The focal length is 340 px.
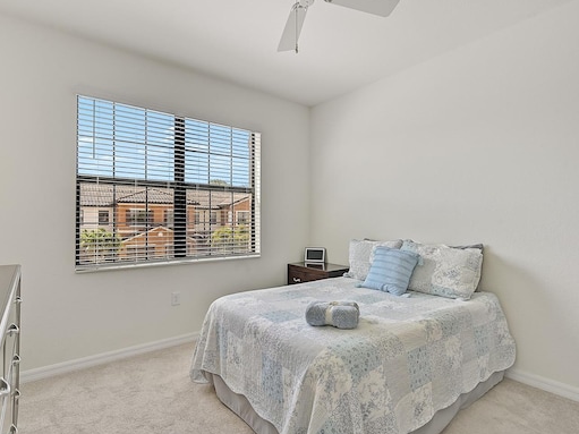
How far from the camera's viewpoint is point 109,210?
287 cm

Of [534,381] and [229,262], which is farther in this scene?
[229,262]

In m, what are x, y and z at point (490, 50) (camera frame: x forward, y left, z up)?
(2.70, -1.58, 1.31)

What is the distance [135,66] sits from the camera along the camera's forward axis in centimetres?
297

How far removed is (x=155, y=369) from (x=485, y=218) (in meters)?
2.85

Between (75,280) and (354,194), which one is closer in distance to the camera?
(75,280)

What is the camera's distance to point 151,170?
3.08m

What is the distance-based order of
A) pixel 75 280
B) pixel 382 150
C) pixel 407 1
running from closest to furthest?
pixel 407 1 < pixel 75 280 < pixel 382 150

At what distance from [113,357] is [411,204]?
2.93 metres

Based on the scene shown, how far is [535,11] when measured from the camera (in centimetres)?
240

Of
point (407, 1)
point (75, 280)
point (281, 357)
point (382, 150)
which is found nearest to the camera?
point (281, 357)

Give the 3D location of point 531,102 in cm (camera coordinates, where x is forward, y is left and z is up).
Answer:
(250, -177, 83)

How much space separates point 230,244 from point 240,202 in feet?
1.55

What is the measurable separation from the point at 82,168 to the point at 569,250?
11.9ft

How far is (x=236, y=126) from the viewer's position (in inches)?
143

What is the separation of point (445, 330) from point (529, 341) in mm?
972

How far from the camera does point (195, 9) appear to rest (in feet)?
7.70

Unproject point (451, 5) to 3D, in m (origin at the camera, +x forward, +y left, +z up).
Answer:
(2.30, -1.08, 1.42)

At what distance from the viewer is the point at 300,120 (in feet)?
13.9

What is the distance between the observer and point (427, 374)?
184cm

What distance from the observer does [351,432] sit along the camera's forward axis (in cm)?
145

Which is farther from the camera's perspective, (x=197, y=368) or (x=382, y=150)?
(x=382, y=150)

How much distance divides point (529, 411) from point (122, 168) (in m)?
3.42
